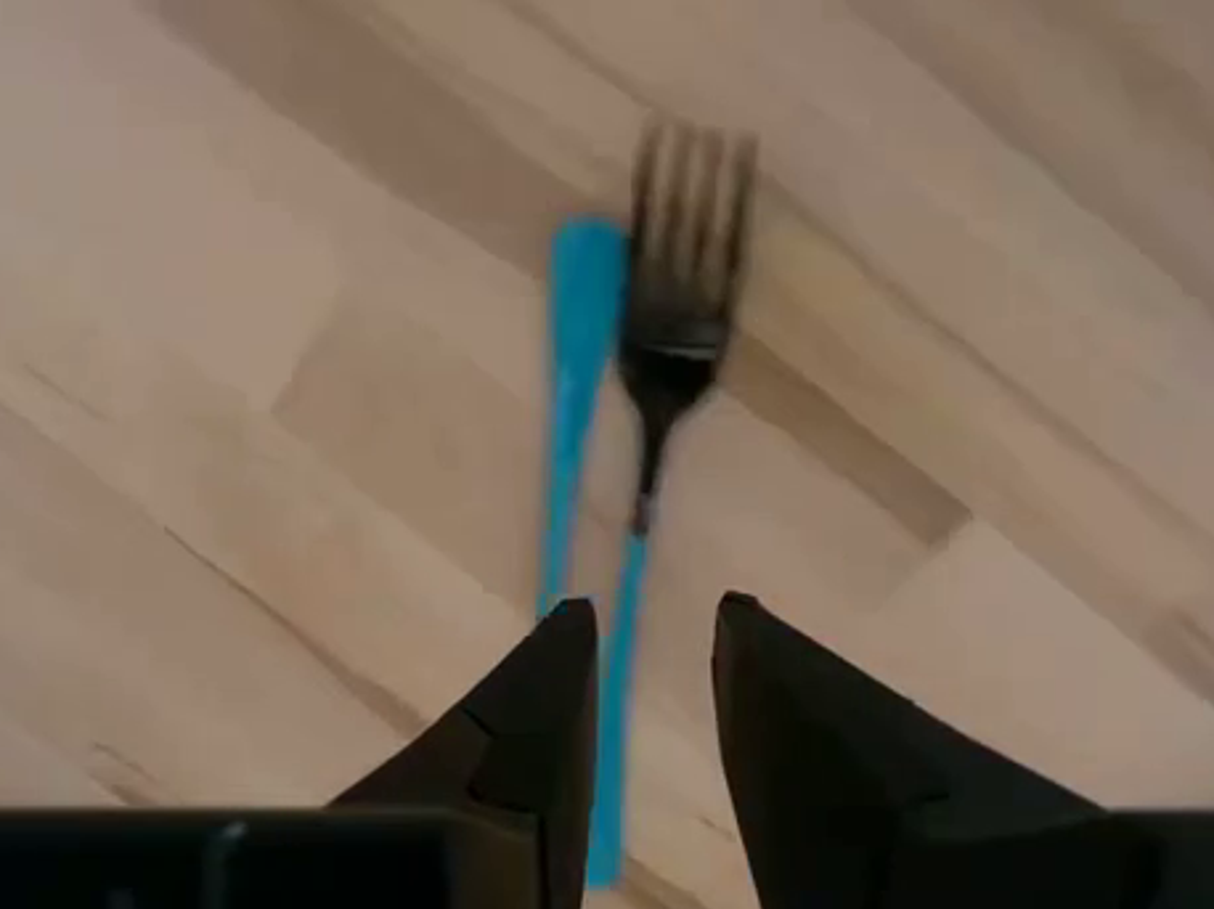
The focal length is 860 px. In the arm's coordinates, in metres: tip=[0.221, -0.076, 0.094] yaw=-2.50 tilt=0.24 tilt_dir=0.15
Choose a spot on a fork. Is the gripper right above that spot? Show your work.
Fork: at (690, 194)
Where the gripper would land: (716, 460)
Offset right in the picture ~ -0.007 m
Offset up in the picture ~ 0.059 m
Picture right, in the arm's axes = (cos(yaw), sin(yaw)) = (cos(-2.50), sin(-2.50)) = (-0.801, -0.598)
Picture up, in the arm's axes = (-sin(yaw), cos(yaw)) = (0.598, -0.801)
Move = offset right * picture right + offset up * picture up = -0.007 * (-0.801, -0.598) + 0.059 * (0.598, -0.801) = (0.041, -0.043) m
Goal = tip + move = (0.221, -0.076) + (0.041, -0.043) = (0.262, -0.119) m
Distance to move = sqrt(0.041**2 + (-0.043)**2) = 0.059 m
Lined up (within 0.02 m)? 0.059 >= 0.02, so no
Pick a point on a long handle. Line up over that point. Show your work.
Long handle: at (621, 650)
Where the gripper would land: (716, 460)
Offset right in the picture ~ -0.022 m
Offset up in the picture ~ -0.051 m
Picture right, in the arm's axes = (cos(yaw), sin(yaw)) = (cos(-2.50), sin(-2.50)) = (-0.801, -0.598)
Picture up, in the arm's axes = (-sin(yaw), cos(yaw)) = (0.598, -0.801)
Move = offset right * picture right + offset up * picture up = -0.022 * (-0.801, -0.598) + (-0.051) * (0.598, -0.801) = (-0.013, 0.054) m
Goal = tip + move = (0.221, -0.076) + (-0.013, 0.054) = (0.208, -0.022) m
Distance to move = sqrt((-0.013)**2 + 0.054**2) = 0.056 m
Already lined up (within 0.02 m)? 0.056 >= 0.02, so no
